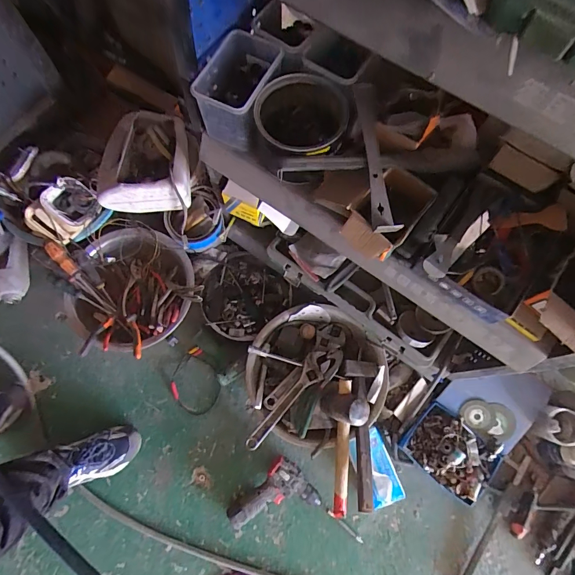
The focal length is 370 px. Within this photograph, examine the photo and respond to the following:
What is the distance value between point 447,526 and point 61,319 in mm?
1184

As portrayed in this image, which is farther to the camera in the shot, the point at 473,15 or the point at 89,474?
the point at 89,474

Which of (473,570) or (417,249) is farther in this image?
(473,570)

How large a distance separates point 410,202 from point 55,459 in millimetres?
927

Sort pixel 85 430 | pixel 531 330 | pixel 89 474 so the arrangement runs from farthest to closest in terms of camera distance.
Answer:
pixel 85 430, pixel 89 474, pixel 531 330

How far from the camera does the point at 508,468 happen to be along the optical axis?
3.112 feet

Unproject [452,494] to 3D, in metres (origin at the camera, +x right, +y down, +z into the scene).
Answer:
(0.409, 0.512, 0.905)

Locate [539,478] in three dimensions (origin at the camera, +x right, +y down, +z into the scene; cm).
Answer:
(64.8, 49.0, 94.1)

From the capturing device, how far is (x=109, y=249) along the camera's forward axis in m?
1.054

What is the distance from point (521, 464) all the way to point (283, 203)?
906mm

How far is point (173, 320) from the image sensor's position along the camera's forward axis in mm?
967

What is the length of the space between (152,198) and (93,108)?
20.65 inches

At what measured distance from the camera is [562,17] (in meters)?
0.249

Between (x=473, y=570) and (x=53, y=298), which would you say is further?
(x=53, y=298)

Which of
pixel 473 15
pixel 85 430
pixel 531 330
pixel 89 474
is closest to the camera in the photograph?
pixel 473 15

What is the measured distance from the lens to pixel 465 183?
605mm

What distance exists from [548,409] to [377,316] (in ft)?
1.600

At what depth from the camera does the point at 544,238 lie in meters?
0.575

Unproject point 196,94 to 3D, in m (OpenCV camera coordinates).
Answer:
(-0.148, -0.313, 0.595)

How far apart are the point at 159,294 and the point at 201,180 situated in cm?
35.8

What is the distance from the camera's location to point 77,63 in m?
1.131

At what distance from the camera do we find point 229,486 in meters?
0.960

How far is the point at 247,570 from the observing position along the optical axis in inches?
35.11
